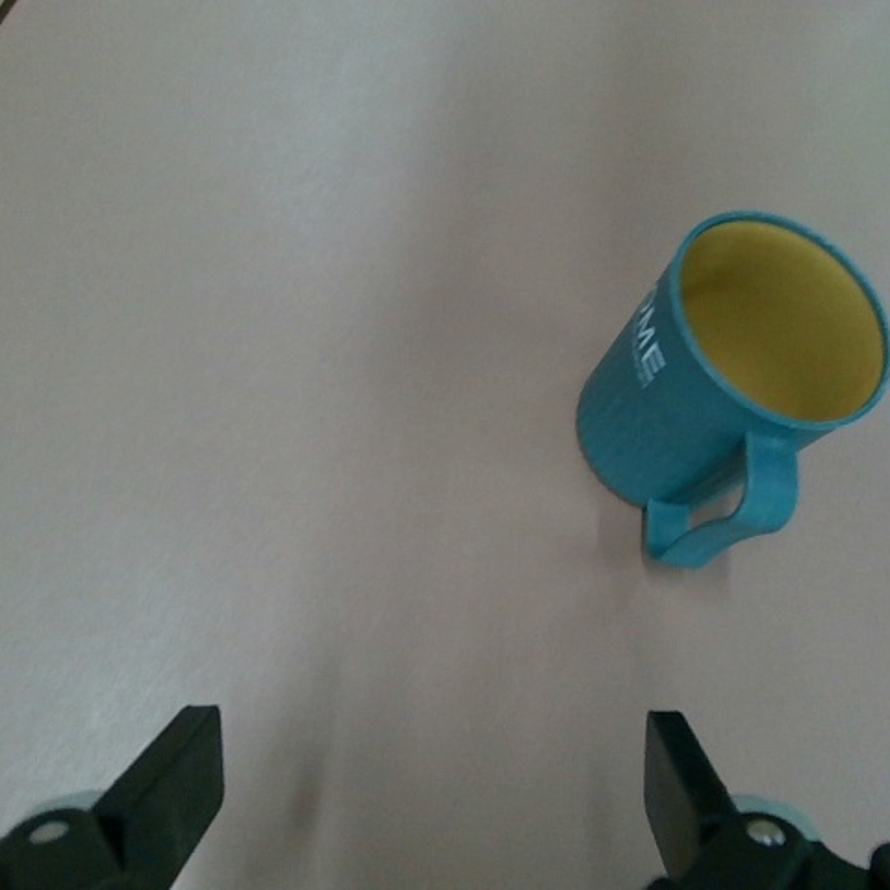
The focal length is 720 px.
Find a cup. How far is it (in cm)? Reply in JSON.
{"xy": [727, 397], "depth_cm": 21.5}
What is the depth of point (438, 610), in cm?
26.0
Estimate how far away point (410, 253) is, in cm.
32.0
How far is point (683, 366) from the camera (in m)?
0.22
